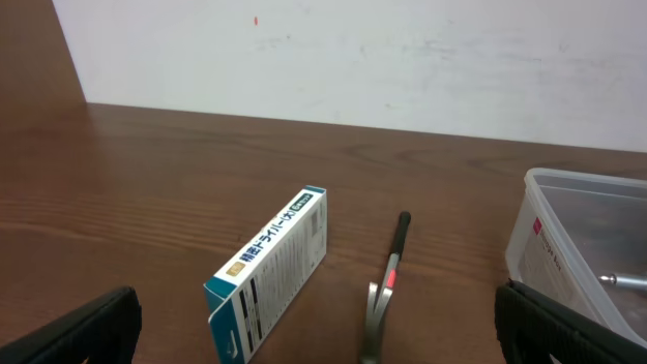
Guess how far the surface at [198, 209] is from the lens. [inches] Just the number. 15.7
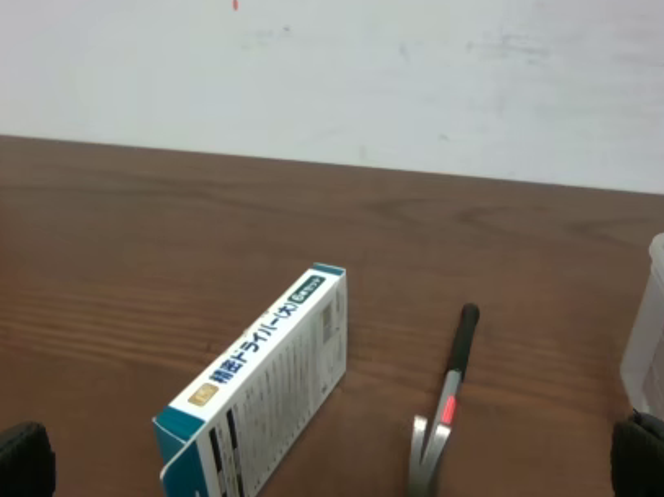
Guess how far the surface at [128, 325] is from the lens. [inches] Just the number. 14.8
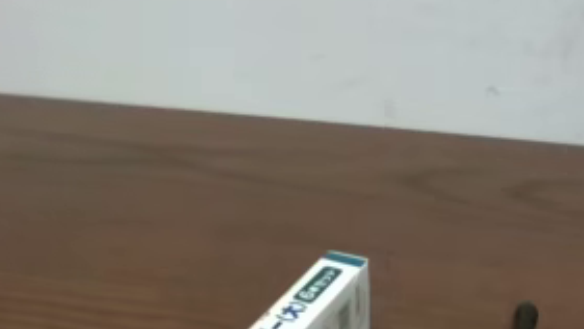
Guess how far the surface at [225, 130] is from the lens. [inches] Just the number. 24.5
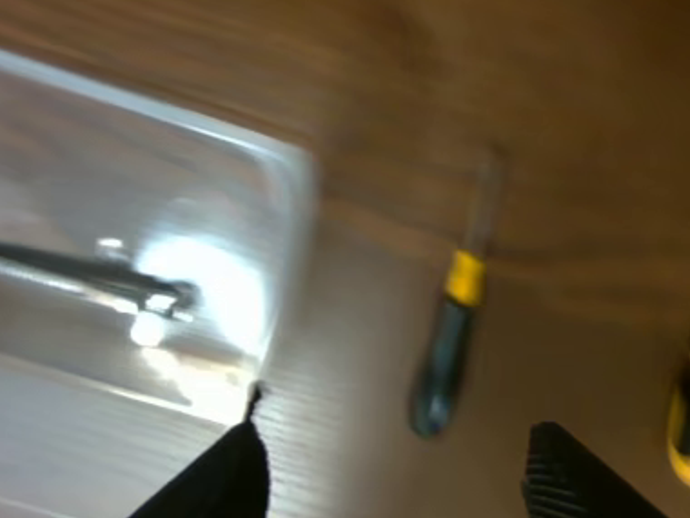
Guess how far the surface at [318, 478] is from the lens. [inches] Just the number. 13.3
